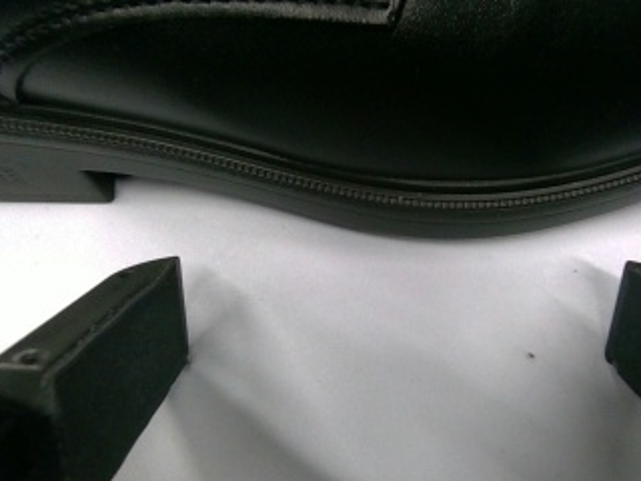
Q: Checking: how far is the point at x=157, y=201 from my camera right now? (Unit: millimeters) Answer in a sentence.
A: The point at x=157, y=201 sits 154 mm from the camera.
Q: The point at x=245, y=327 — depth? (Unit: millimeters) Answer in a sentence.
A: The camera's distance to the point at x=245, y=327 comes out to 135 mm.
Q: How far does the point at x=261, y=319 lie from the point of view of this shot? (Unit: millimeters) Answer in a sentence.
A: Along the camera's viewing axis, the point at x=261, y=319 is 136 mm out.
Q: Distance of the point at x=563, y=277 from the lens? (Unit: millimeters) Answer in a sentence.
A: Seen from the camera, the point at x=563, y=277 lies at a depth of 133 mm.
